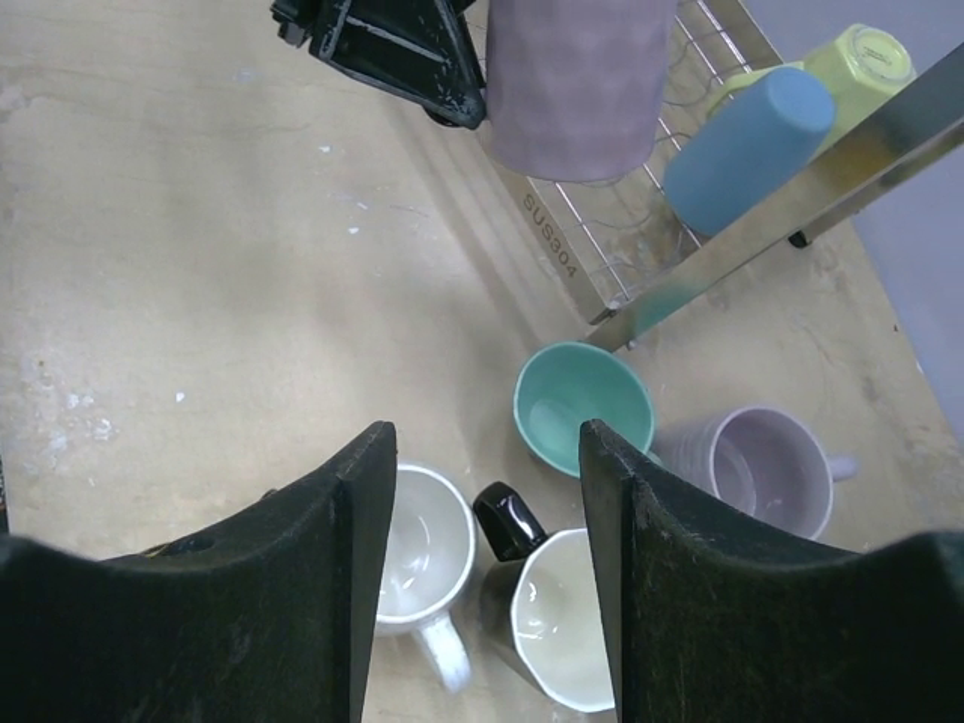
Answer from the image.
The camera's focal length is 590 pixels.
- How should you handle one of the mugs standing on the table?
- Grip it gently but firmly, keep it steady, and avoid knocking it against the mugs next to it.
- In the left-right direction, how far is the white cup at (x=413, y=541) from the fingers?
- Left: 4.8 cm.
- find the forward offset of the spot at (x=550, y=603) from the fingertips along the approach axis
- Approximately 4.2 cm.
- Is the blue cup at (x=746, y=143) right of the gripper or left of it?
- Right.
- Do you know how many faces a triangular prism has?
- Five faces.
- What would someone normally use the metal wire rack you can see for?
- It is normally used to hold cups and dishes while they dry or are stored.
- Does the end effector need a leftward or rightward shift to align with the spot at (x=550, y=603)?
- Right.
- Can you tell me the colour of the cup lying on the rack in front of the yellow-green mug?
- That cup is blue.
